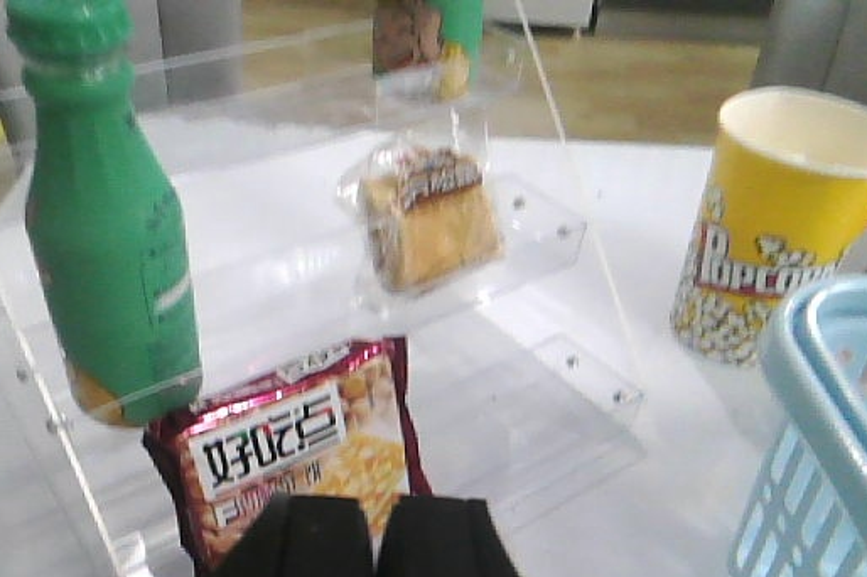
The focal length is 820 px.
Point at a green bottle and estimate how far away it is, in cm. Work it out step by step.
Location: (102, 206)
Opposite edges: (25, 226), (170, 187)
Apparent size = sqrt((170 - 25)**2 + (226 - 187)**2) = 150 px
Physical size ~ 6.1 cm
Depth = focal length * physical size / apparent size = 820 * 6.1 / 150 = 33.3 cm
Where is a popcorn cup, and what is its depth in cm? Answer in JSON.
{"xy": [840, 144], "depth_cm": 55.8}
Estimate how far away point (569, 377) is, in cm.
61.4
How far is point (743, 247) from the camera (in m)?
0.56
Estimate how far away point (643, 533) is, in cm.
50.8
